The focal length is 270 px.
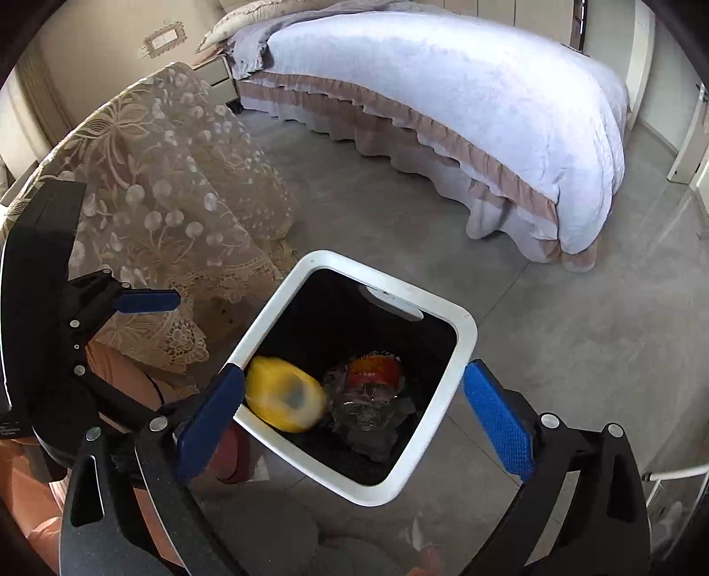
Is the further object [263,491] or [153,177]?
[263,491]

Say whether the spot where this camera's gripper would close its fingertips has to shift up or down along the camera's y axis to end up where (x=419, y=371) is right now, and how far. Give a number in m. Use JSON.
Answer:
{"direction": "down", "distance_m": 0.093}

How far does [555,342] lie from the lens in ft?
1.578

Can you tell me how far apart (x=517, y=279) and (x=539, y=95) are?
0.421 metres

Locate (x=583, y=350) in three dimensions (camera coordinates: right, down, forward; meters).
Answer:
(0.538, 0.139, 0.457)

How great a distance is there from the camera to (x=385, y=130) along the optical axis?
68.5cm

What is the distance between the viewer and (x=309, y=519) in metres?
0.378

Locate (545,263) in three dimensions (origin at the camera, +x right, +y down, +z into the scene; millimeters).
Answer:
(495, -70, 575)

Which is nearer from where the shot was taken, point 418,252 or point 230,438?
point 230,438

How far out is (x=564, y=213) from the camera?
354 mm

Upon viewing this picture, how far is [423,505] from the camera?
376 millimetres

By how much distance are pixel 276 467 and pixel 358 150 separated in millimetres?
936

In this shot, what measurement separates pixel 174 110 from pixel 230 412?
0.386 metres

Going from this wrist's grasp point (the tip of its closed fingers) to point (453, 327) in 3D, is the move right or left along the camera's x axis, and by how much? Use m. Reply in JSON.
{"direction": "right", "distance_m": 0.095}

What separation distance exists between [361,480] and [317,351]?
226 millimetres

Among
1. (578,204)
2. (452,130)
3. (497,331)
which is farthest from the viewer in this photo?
(497,331)

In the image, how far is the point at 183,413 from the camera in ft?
0.228

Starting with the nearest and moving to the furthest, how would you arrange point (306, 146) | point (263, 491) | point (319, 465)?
point (319, 465) → point (263, 491) → point (306, 146)

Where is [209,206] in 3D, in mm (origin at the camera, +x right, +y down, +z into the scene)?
(-179, -105, 293)

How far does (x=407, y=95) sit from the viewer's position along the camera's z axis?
19.83 inches

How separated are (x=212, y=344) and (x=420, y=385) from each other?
1.461 feet

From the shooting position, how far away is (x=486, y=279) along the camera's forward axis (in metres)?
0.581

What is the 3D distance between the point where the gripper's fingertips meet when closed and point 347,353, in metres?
0.382

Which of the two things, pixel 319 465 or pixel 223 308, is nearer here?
pixel 319 465

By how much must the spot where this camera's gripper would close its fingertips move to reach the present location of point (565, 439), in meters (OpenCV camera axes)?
(0.062, 0.008, -0.076)

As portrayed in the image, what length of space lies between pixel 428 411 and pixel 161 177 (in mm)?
356

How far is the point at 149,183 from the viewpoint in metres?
0.217
